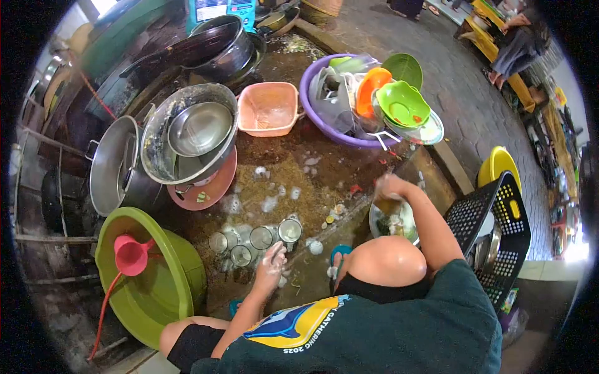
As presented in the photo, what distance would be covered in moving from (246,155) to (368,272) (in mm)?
620

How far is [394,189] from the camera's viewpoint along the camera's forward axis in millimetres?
433

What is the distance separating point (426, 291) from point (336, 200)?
493 millimetres

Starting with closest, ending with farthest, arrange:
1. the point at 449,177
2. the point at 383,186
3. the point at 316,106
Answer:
the point at 383,186 → the point at 316,106 → the point at 449,177

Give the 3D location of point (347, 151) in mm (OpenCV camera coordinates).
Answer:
(176, -147, 728)

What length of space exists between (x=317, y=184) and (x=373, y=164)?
23.6 centimetres

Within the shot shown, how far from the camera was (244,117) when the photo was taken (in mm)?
669

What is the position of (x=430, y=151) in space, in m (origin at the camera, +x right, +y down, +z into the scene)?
(0.564, -0.166, 0.697)

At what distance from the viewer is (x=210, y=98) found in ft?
1.946

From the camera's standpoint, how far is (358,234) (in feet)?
2.125

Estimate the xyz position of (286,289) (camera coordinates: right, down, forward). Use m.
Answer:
(-0.056, 0.354, 0.610)

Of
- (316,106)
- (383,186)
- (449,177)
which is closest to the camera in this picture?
(383,186)

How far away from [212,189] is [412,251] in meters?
0.823

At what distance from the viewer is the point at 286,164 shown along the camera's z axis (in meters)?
0.726

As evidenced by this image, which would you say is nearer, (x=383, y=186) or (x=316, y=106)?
(x=383, y=186)

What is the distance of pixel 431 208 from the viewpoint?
13.31 inches

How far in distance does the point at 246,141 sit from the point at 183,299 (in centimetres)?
61.1

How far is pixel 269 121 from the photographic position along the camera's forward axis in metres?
0.739

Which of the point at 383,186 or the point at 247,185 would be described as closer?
the point at 383,186

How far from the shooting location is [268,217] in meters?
0.690

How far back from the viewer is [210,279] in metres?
0.645

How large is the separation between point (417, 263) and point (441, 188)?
612 millimetres
